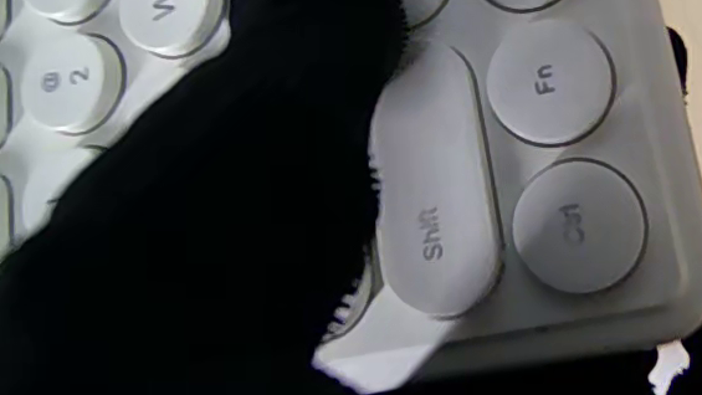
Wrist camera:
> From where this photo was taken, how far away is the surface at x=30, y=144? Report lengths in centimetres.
Depth: 13 centimetres.
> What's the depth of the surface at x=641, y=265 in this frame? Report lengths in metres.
Around 0.09 metres.
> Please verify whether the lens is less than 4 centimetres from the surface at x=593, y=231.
nope
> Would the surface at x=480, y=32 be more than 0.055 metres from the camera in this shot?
yep
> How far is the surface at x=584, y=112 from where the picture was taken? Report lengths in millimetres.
Estimated at 90 millimetres.
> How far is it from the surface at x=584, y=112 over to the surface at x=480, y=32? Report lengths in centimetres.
Roughly 2 centimetres in a straight line.
